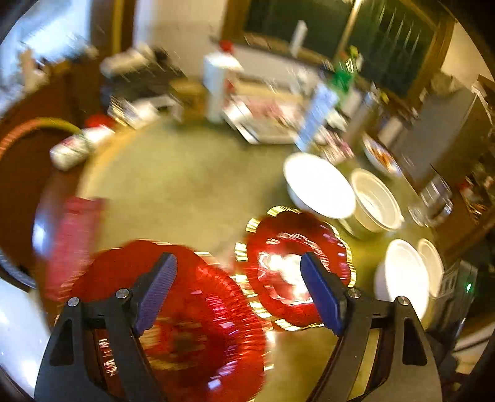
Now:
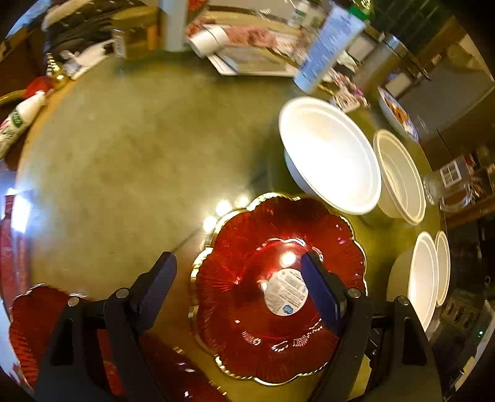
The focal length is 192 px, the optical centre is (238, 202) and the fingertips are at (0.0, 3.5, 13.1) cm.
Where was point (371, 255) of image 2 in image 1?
[360, 259]
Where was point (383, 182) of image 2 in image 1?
[357, 203]
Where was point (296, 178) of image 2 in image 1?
[296, 201]
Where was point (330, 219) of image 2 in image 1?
[325, 230]
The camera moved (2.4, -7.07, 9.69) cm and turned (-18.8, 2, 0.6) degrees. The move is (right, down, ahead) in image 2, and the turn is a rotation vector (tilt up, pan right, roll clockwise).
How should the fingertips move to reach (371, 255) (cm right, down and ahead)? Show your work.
Same point in image 1: (360, 259)
Lens distortion: large, but it mostly cancels out here
Corrected for the turn = (360, 259) rotated by (18.8, -2, -0.6) degrees = (346, 193)
Shift in y = 193 - 255 = -62 px
Pixels from centre = 193 - 202 = -9 px
Depth = (focal length · move down - pixels from centre · move ahead) / shift = (192 · (-7.07) - (-9) · 9.69) / (-62) = (-1357.44 - (-87.21)) / (-62) = -1270.23 / (-62) = 20.5 cm
Right of the camera ≈ 17.9 cm
Down from the camera ≈ 7.1 cm
From the fingertips = (right, down, depth) - fingertips = (17.9, 7.1, 20.5) - (0.0, 3.5, 13.1) = (17.9, 3.6, 7.4) cm
If I closed now, would that point be between the fingertips? no
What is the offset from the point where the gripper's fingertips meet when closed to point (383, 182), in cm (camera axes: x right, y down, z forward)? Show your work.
Same point in image 1: (357, 203)
Lens distortion: too large to triangulate
Depth by eye ≈ 18.1 cm
Right of the camera ≈ 17.4 cm
Down from the camera ≈ -2.4 cm
From the fingertips = (right, down, depth) - fingertips = (17.4, -2.4, 18.1) - (0.0, 3.5, 13.1) = (17.4, -5.9, 5.0) cm
If I closed now, would that point be between the fingertips? no
